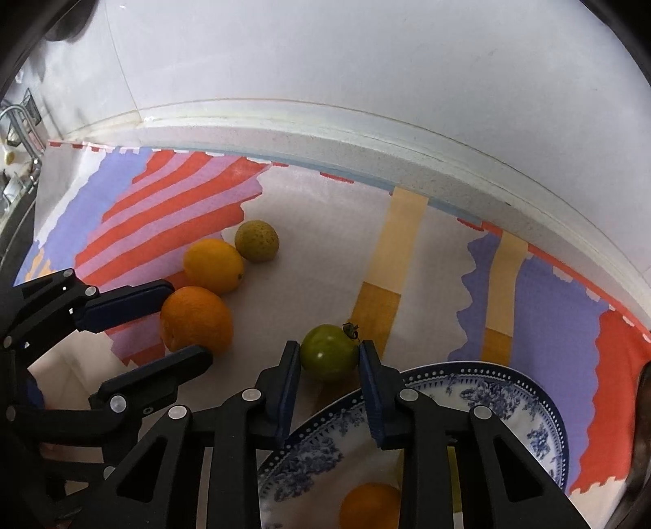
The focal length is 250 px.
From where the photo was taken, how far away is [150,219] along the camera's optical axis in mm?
176

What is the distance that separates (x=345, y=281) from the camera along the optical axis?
0.152m

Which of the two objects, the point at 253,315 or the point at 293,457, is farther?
the point at 253,315

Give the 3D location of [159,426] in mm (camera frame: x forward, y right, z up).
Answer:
(56, -53, -46)

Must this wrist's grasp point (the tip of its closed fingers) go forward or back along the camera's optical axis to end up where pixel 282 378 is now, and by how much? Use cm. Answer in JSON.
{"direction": "back", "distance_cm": 4.0}

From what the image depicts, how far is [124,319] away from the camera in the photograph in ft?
0.317

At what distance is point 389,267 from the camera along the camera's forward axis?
15.5cm

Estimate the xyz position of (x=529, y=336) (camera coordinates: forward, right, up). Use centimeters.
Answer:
(13.4, 14.2, -4.0)

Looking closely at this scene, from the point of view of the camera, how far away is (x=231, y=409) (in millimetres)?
69

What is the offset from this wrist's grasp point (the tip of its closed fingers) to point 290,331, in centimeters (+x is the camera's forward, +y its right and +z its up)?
(0.8, -2.2, 0.8)

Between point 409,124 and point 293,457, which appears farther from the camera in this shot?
point 409,124

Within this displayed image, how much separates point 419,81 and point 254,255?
0.478 feet

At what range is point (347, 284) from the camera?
0.151m

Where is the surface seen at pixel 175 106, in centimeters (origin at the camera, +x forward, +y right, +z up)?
(17.4, -15.6, 17.6)

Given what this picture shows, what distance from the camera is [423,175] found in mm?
149

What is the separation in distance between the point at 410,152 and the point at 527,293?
13.3 cm

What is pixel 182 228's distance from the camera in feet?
0.558

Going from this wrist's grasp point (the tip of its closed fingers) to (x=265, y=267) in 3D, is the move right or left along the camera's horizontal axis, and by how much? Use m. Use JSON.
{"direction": "left", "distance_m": 0.041}

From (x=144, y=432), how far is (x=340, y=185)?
0.217 metres

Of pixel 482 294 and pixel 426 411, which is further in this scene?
pixel 482 294

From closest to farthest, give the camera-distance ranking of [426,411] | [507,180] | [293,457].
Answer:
[426,411]
[293,457]
[507,180]

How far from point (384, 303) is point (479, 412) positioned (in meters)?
0.088

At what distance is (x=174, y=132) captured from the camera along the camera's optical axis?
0.619ft

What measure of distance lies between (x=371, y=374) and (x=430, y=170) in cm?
13.0

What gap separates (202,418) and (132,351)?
0.109 meters

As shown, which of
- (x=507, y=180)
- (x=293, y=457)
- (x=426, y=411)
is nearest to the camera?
(x=426, y=411)

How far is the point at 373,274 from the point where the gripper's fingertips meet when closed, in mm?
54
